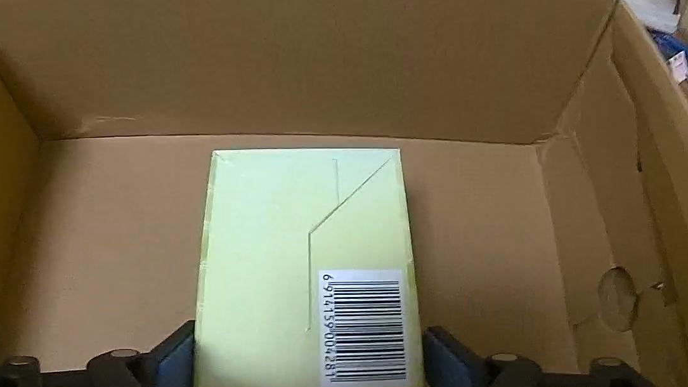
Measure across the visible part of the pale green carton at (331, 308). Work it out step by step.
Actual span ≈ 6.4 cm
Edge pixels: (196, 308), (418, 308)
Span in the image = 418 − 196 = 222 px
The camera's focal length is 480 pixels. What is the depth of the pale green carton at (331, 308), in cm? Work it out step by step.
Depth = focal length × actual span ÷ span in the image = 480 × 6.4 ÷ 222 = 13.8 cm
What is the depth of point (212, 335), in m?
0.131
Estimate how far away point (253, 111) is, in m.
0.215
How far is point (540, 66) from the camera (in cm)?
18.7
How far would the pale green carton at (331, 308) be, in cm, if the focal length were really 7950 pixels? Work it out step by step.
Depth = focal length × actual span ÷ span in the image = 7950 × 6.4 ÷ 222 = 229.2 cm
